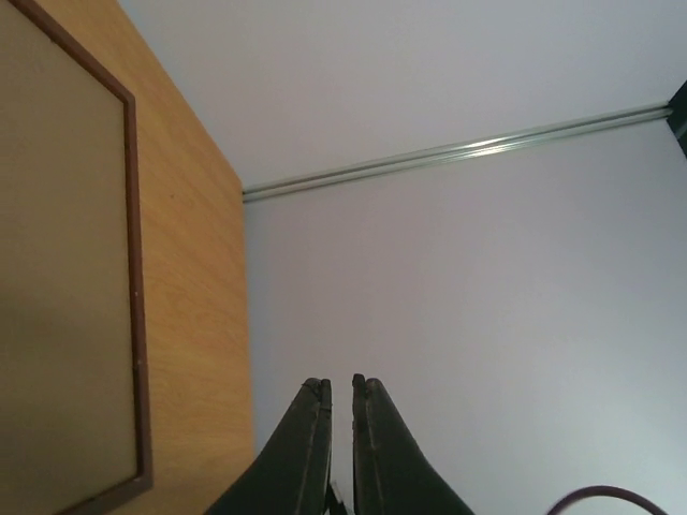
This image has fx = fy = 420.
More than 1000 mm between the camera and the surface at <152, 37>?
No.

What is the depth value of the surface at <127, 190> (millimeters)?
473 mm.

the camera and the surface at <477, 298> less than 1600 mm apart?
Yes.

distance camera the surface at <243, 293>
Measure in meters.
0.798 m.

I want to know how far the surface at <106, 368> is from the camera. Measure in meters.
0.384 m.

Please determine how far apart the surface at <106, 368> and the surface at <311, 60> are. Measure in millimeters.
523 mm.

